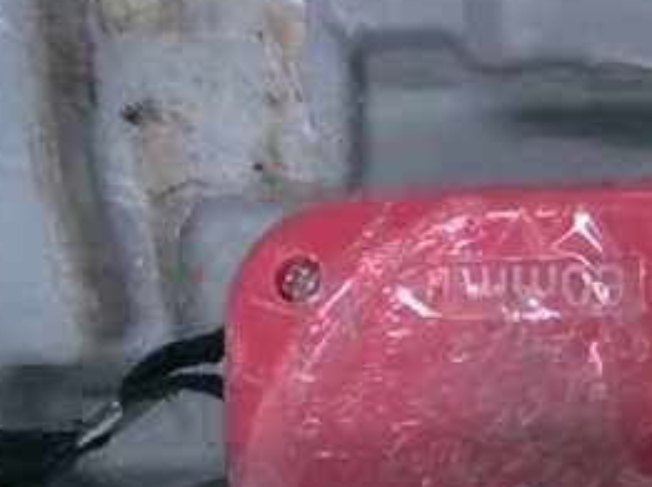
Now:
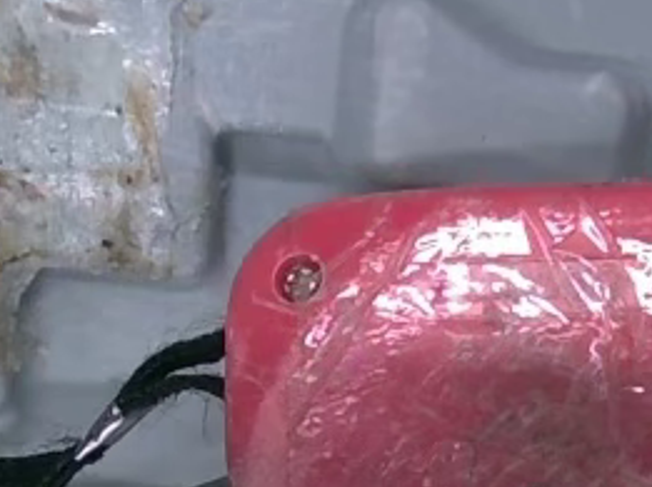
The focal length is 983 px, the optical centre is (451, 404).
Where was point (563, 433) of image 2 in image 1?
moved
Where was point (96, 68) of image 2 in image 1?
out of view
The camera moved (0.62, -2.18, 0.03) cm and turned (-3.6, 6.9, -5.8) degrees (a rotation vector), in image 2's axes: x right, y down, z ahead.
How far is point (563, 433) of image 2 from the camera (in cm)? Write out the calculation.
Match in image 1: it moved, so can't triangulate
Depth: about 8.7 cm
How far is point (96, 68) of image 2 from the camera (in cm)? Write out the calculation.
Match in image 1: out of view, so can't triangulate
Depth: about 11.4 cm
